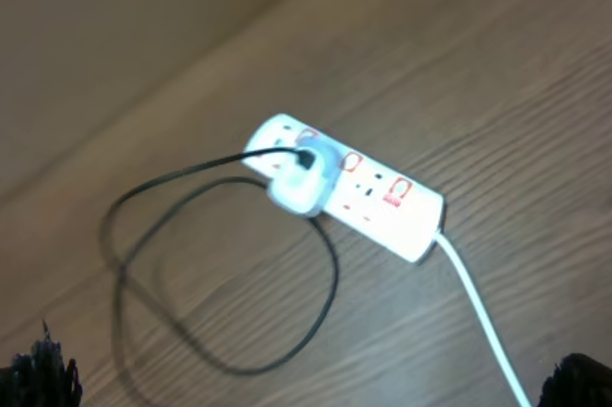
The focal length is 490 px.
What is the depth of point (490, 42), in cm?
47.8
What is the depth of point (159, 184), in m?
0.553
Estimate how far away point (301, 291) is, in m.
0.475
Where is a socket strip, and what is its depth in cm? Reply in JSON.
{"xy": [380, 201], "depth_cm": 44.6}
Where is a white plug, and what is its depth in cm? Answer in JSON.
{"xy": [301, 187], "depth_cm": 43.9}
